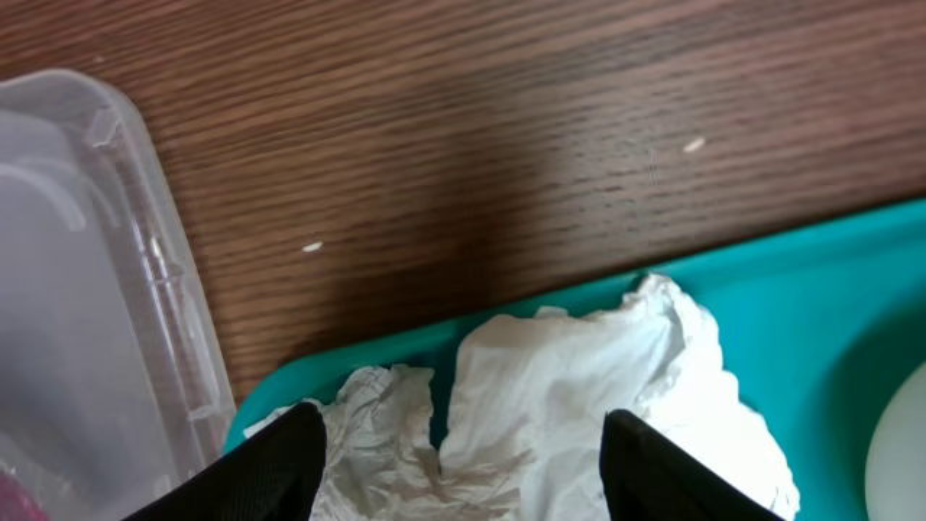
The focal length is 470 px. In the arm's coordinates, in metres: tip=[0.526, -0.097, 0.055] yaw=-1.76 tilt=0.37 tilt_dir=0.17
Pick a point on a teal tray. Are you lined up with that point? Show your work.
Teal tray: at (838, 275)
Where the gripper would land: (475, 382)
Offset right in the image ~ 0.098 m
Offset up in the image ~ 0.028 m
Image right, in the arm's axes = (cos(yaw), sin(yaw)) = (cos(-1.76), sin(-1.76)) = (-0.188, -0.982)
Image up, in the arm's axes = (-sin(yaw), cos(yaw)) = (0.982, -0.188)
Move = offset right * image right + offset up * image up = 0.098 * (-0.188, -0.982) + 0.028 * (0.982, -0.188) = (0.009, -0.102) m
Target = tip + move = (0.526, -0.097) + (0.009, -0.102) = (0.535, -0.199) m
Length of the move = sqrt(0.009**2 + (-0.102)**2) = 0.102 m
Lined up (within 0.02 m)? 0.102 >= 0.02, so no
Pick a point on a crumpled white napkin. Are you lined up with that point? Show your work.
Crumpled white napkin: at (580, 378)
Where the gripper would land: (475, 382)
Offset right in the image ~ 0.026 m
Offset up in the image ~ 0.001 m
Image right, in the arm's axes = (cos(yaw), sin(yaw)) = (cos(-1.76), sin(-1.76)) = (-0.188, -0.982)
Image up, in the arm's axes = (-sin(yaw), cos(yaw)) = (0.982, -0.188)
Move = offset right * image right + offset up * image up = 0.026 * (-0.188, -0.982) + 0.001 * (0.982, -0.188) = (-0.004, -0.026) m
Target = tip + move = (0.526, -0.097) + (-0.004, -0.026) = (0.522, -0.123) m
Length of the move = sqrt((-0.004)**2 + (-0.026)**2) = 0.026 m
Lined up (within 0.02 m)? 0.026 >= 0.02, so no
